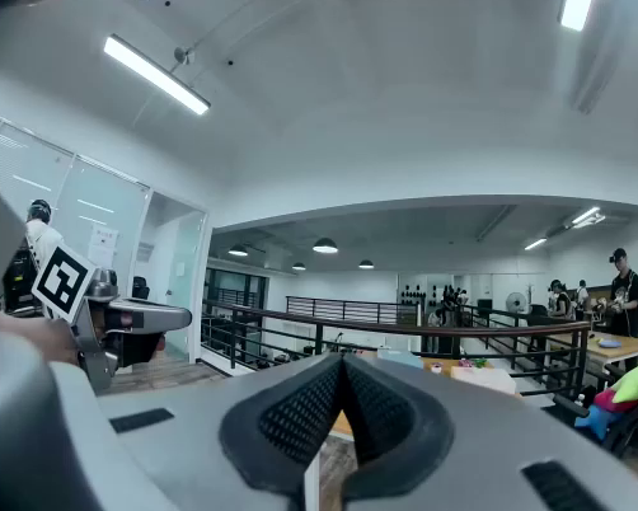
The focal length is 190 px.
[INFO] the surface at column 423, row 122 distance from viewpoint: 1.7 metres
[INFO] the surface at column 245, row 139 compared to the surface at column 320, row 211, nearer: the surface at column 320, row 211
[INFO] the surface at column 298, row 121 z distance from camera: 2.5 metres
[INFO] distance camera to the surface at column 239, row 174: 3.0 metres
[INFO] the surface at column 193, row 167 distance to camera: 2.6 metres
